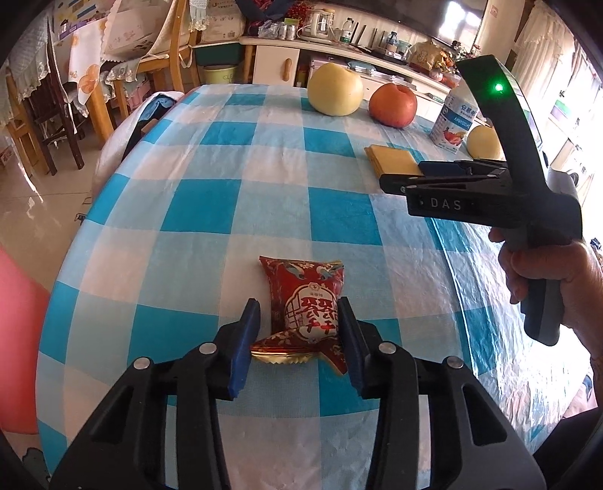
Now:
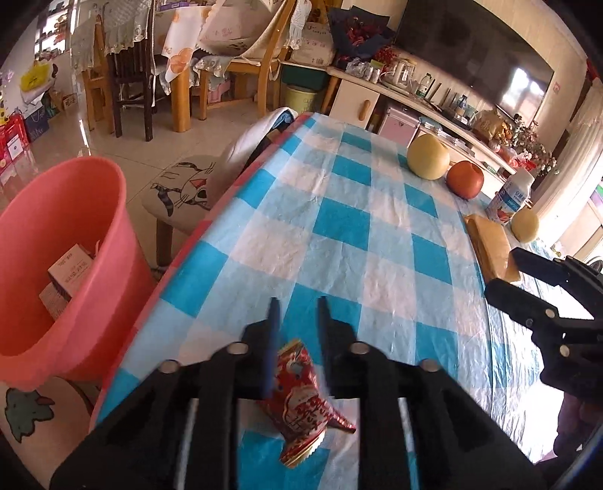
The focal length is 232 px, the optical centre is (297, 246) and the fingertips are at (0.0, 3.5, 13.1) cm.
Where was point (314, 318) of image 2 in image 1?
[157, 343]
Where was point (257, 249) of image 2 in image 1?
[103, 273]
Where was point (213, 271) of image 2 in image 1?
[67, 311]
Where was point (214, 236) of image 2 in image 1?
[66, 271]
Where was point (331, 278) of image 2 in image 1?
[178, 286]
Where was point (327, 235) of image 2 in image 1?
[177, 229]
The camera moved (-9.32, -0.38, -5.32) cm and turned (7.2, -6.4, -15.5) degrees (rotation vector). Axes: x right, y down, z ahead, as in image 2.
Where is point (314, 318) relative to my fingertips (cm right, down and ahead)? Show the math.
Match in image 1: (157, 343)
Lens distortion: too large to triangulate
Depth ~ 16.1 cm
Right of the camera ~ 1.2 cm
Down from the camera ~ 5.2 cm
From the fingertips = (right, down, depth) - fingertips = (1.2, 5.2, 16.1) - (0.0, 3.5, 13.1) = (1.2, 1.7, 3.0) cm
Would closing now pinch that exact spot? no
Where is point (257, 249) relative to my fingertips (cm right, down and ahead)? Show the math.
Match in image 1: (103, 273)
Lens distortion: too large to triangulate
Depth ~ 18.6 cm
Right of the camera = (x - centre x) * depth / focal length = (257 - 297) * 18.6 / 232 = -3.2 cm
Down from the camera = (y - centre y) * depth / focal length = (249 - 246) * 18.6 / 232 = 0.2 cm
From the fingertips = (right, down, depth) - fingertips = (-3.2, 0.2, 18.6) - (0.0, 3.5, 13.1) = (-3.2, -3.3, 5.5) cm
Would closing now pinch that exact spot? no
